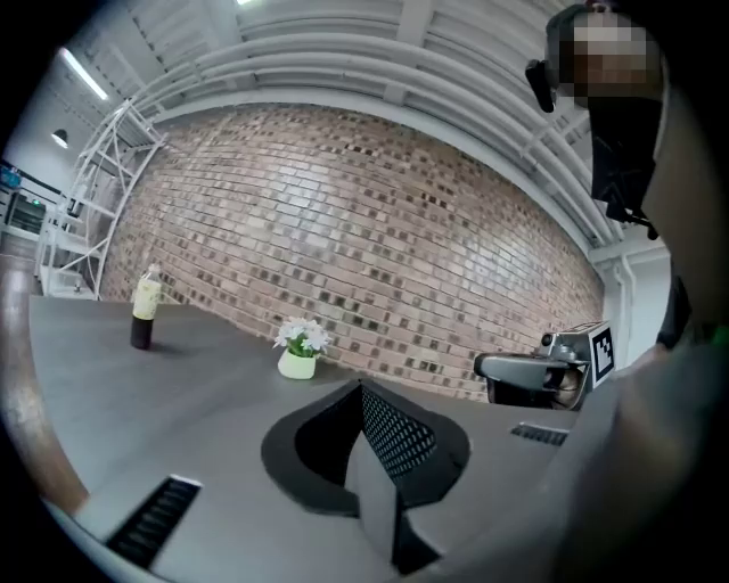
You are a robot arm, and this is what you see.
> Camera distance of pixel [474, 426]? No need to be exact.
Approximately 46 centimetres
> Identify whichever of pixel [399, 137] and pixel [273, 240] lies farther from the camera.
Pixel [399, 137]
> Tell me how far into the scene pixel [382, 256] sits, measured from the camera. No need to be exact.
Approximately 84 centimetres
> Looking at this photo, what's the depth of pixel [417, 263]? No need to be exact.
Approximately 86 centimetres
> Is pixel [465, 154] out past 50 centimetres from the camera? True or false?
True
